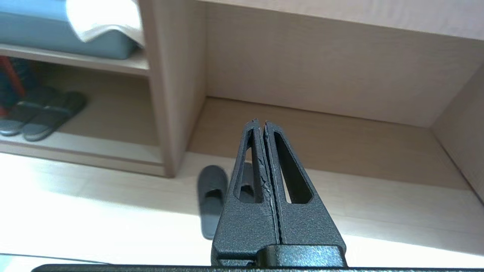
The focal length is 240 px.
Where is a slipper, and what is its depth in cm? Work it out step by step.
Position in the image: (66, 105)
Edge pixels: (24, 138), (81, 93)
Span in the image = sqrt((81 - 24)**2 + (138 - 93)**2) = 73 px
Actual span ~ 26.0 cm
Depth = focal length * actual span / span in the image = 240 * 26.0 / 73 = 85.5 cm
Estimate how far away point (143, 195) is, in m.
0.815
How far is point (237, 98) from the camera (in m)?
1.239
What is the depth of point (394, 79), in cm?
107.3
